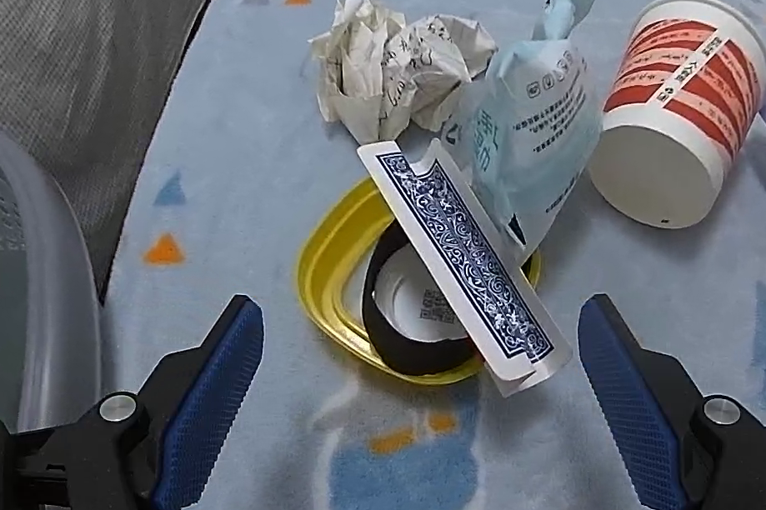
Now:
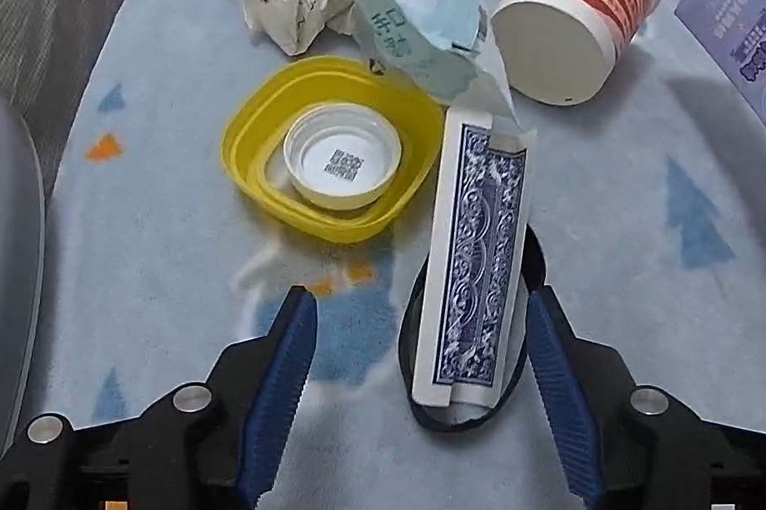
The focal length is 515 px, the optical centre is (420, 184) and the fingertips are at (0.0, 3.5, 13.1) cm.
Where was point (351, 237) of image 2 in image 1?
[434, 382]
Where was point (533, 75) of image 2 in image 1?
[631, 195]
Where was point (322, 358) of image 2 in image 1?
out of view
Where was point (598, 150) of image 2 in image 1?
[691, 279]
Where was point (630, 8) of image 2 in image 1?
[741, 129]
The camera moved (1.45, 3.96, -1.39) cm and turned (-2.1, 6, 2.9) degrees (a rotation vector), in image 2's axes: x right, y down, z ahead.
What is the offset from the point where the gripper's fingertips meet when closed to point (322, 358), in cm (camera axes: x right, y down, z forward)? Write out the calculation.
In image 1: out of view, so can't triangulate
Depth by eye ≈ 14.6 cm
Right of the camera ≈ -2.9 cm
Down from the camera ≈ 5.2 cm
From the fingertips = (right, down, depth) - fingertips = (-2.9, 5.2, 14.6) - (0.0, 3.5, 13.1) = (-2.9, 1.7, 1.5) cm
Between the fingers? no
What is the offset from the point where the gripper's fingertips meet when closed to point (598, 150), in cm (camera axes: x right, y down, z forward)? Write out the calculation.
In image 1: (691, 279)
Lens distortion: too large to triangulate
Depth by eye ≈ 20.6 cm
Right of the camera ≈ 7.4 cm
Down from the camera ≈ -1.4 cm
From the fingertips = (right, down, depth) - fingertips = (7.4, -1.4, 20.6) - (0.0, 3.5, 13.1) = (7.4, -4.9, 7.5) cm
Between the fingers? no
